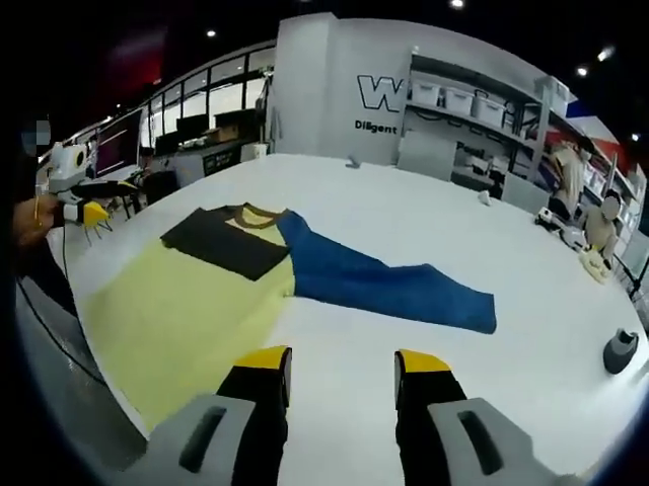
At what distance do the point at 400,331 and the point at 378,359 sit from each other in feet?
0.126

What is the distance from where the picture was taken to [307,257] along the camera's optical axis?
0.939 feet

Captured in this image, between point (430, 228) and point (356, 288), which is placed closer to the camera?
point (356, 288)

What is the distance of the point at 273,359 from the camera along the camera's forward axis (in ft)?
0.289

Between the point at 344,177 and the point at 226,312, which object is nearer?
the point at 226,312

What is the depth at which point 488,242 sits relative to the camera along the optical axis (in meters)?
0.304

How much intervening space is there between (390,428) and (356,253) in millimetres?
218

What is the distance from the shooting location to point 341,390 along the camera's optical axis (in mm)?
156

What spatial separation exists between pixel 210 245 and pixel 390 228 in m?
0.298

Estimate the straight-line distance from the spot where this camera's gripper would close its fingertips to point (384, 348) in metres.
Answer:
0.079

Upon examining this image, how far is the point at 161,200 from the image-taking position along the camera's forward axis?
528 mm

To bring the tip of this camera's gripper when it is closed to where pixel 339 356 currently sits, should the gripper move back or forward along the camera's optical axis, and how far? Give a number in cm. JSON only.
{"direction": "forward", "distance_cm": 5.4}

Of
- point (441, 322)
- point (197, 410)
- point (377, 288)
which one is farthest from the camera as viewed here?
point (377, 288)

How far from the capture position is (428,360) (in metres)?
0.085

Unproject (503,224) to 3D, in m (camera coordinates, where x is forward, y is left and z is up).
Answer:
(0.351, -0.366, 0.057)

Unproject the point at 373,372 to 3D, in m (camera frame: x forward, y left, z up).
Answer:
(0.168, -0.037, -0.109)

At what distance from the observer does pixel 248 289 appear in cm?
24.4

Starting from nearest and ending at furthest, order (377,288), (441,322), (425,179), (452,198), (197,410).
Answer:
(197,410), (441,322), (377,288), (452,198), (425,179)

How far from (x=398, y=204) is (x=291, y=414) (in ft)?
1.270

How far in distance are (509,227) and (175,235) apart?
68.0 cm

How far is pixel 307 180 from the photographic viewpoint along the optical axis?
0.515 metres

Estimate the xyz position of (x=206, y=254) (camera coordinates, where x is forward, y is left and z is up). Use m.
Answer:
(0.295, 0.197, -0.006)

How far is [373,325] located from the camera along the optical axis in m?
0.207

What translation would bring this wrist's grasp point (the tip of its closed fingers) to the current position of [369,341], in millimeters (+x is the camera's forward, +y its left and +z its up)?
(65, -24, -33)

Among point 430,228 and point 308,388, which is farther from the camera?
point 430,228

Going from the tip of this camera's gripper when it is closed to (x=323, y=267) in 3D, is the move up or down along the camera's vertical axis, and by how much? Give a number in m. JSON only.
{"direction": "up", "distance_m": 0.034}

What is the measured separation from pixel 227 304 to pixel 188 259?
134 mm
